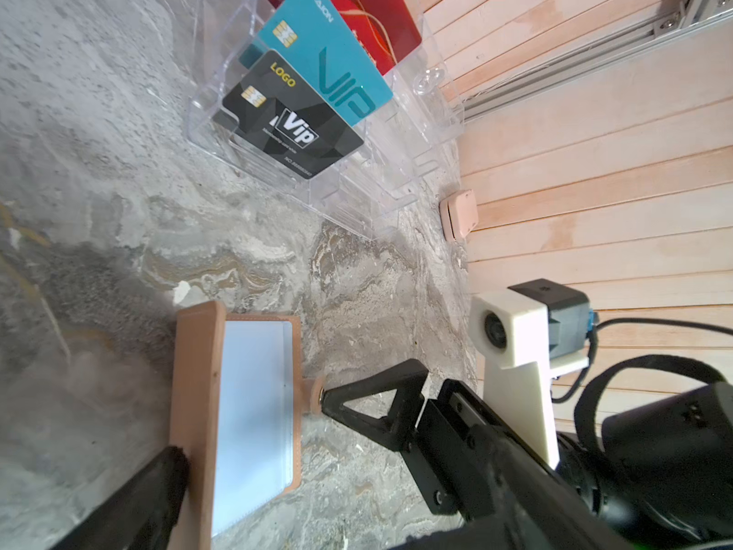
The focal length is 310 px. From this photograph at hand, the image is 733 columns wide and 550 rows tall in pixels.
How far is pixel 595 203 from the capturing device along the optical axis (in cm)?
63.1

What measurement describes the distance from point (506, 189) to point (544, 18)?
272mm

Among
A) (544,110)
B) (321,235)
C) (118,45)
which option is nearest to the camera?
(118,45)

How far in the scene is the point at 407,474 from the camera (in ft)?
1.096

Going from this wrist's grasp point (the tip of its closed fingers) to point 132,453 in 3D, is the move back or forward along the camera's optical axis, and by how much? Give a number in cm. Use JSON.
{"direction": "forward", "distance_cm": 2.6}

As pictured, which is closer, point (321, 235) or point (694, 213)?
point (321, 235)

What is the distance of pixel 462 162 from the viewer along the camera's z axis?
2.442ft

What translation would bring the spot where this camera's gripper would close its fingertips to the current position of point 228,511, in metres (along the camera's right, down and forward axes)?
(-0.061, 0.060, 0.054)

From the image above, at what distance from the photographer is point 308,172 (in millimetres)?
226

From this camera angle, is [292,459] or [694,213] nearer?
[292,459]

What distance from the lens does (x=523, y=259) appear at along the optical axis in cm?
68.7

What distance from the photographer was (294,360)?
0.663 feet

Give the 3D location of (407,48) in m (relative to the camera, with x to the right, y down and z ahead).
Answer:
(0.023, -0.128, 0.192)

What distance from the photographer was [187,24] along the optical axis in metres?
0.164

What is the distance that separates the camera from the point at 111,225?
0.402 feet

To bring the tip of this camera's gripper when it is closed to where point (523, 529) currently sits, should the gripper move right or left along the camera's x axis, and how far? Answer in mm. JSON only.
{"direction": "right", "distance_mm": 50}

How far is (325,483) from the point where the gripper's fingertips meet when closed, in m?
0.160

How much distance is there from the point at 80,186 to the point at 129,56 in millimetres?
66

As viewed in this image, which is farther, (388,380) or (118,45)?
(388,380)

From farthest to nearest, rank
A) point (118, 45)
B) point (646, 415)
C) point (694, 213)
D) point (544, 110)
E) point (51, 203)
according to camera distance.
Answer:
1. point (544, 110)
2. point (694, 213)
3. point (646, 415)
4. point (118, 45)
5. point (51, 203)

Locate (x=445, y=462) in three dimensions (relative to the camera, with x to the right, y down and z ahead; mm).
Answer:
(50, 114, 205)

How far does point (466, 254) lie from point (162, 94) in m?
0.597

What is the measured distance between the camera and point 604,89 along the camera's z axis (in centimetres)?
62.7

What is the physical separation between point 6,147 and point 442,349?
1.545 feet

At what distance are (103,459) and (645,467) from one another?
26.1cm

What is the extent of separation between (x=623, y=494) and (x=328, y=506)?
18.1 centimetres

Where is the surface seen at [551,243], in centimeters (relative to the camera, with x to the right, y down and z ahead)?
(36.8, -5.9, 66.4)
